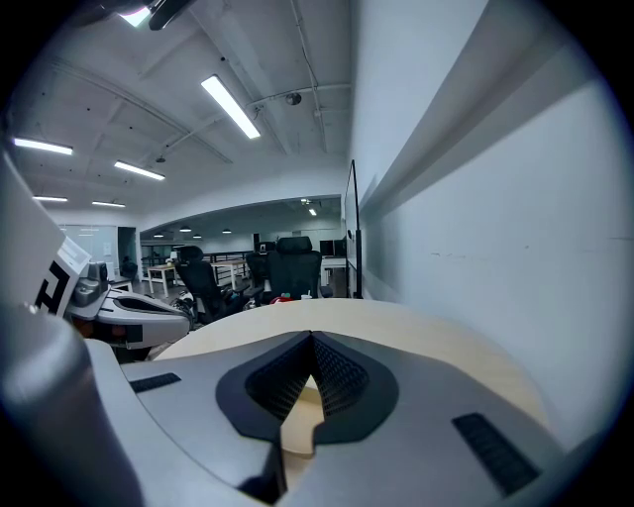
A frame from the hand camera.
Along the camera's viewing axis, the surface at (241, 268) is 4.9 m out.
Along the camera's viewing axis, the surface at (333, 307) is 0.7 m out.
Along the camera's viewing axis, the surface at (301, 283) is 1.4 m out.
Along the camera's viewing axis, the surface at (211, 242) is 5.3 m out.
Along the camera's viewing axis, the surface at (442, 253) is 0.6 m out.
